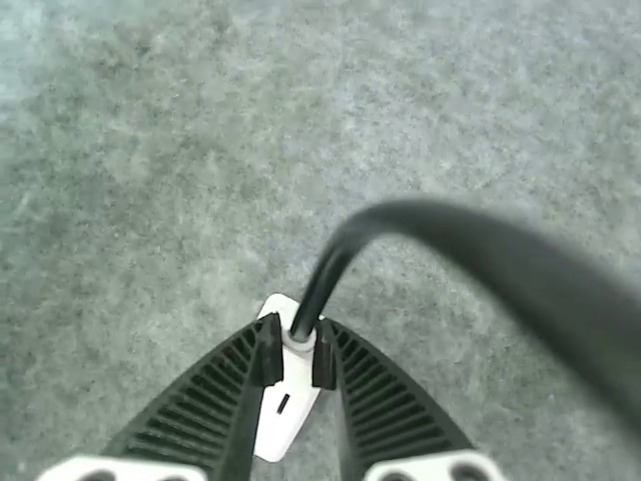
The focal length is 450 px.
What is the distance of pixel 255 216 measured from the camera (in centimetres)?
16.8

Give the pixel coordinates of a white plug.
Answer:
(282,413)

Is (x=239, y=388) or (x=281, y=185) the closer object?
(x=239, y=388)

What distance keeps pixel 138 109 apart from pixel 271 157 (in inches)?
2.07

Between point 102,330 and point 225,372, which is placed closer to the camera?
point 225,372

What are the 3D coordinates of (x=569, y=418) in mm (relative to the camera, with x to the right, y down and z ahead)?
(88, 65, 167)

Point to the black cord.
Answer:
(441, 246)

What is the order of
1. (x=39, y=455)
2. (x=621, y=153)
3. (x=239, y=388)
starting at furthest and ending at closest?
(x=621, y=153) > (x=39, y=455) > (x=239, y=388)

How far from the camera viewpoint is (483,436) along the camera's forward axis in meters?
0.165

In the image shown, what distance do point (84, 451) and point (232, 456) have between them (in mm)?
106

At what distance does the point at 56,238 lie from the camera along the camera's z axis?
0.534 ft

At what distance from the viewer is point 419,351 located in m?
0.166

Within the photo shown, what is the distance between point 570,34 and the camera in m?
0.183

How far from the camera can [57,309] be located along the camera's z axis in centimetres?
16.0

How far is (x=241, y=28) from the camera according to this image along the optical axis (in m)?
0.175

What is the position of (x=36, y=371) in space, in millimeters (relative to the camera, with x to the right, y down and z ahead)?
(-103, 46, 158)

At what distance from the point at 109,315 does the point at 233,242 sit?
50 millimetres

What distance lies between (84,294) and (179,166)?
0.057 metres

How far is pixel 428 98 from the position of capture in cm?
17.6
